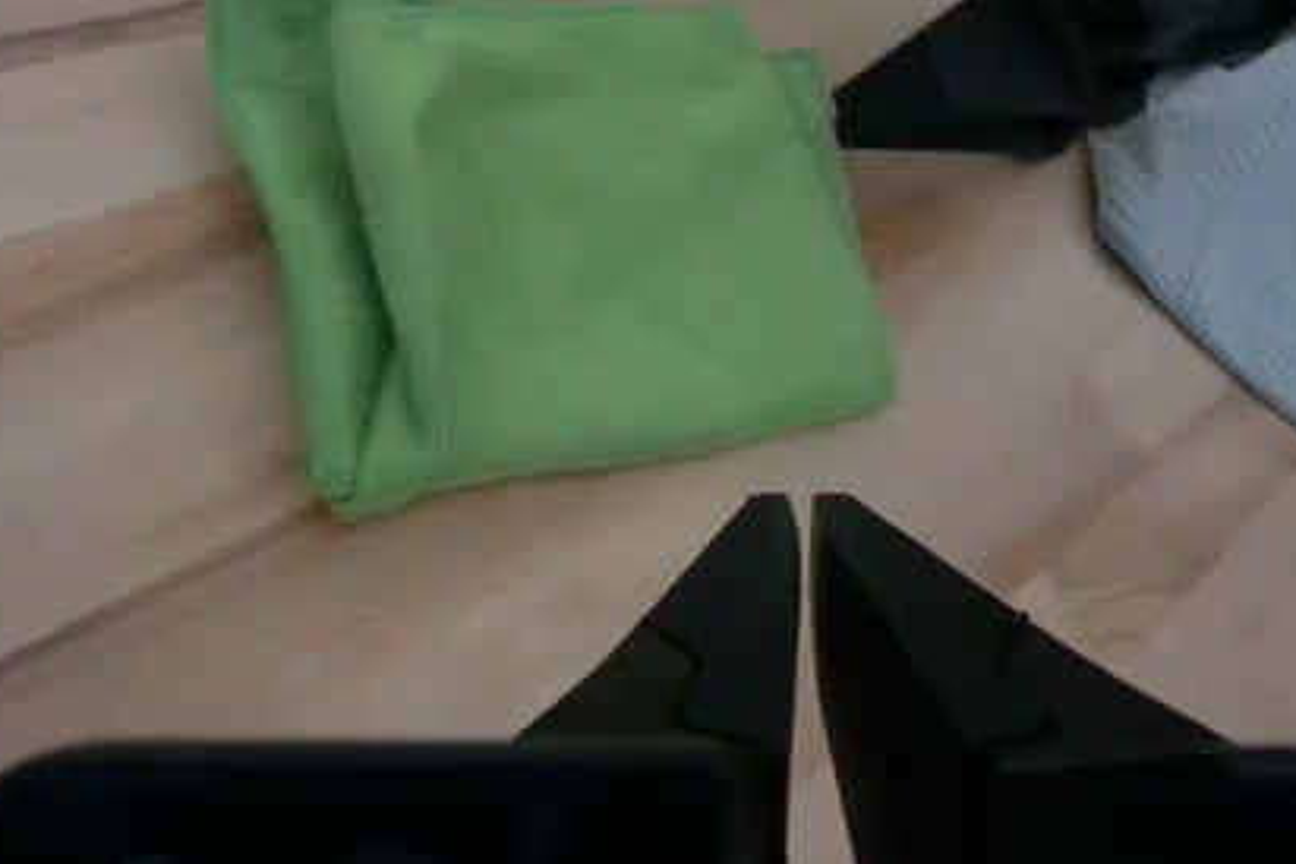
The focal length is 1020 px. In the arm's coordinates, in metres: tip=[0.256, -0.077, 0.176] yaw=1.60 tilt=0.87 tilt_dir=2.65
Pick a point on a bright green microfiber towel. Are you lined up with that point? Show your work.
Bright green microfiber towel: pixel (553, 187)
Spot straight below the gripper: (390, 677)
Error right in the picture ≈ 0.027 m
Error up in the picture ≈ 0.143 m
Picture right, in the arm's axes = (cos(yaw), sin(yaw)) = (cos(1.60), sin(1.60)) = (-0.029, 1.000)
Picture up, in the arm's axes = (-sin(yaw), cos(yaw)) = (-1.000, -0.029)
Move = error right * picture right + error up * picture up = 0.027 * (-0.029, 1.000) + 0.143 * (-1.000, -0.029) = (-0.144, 0.023) m
New position = tip + move = (0.256, -0.077) + (-0.144, 0.023) = (0.112, -0.054) m
Distance to move = sqrt((-0.144)^2 + 0.023^2) = 0.146 m
Lined up (within 0.02 m)? 0.146 >= 0.02, so no
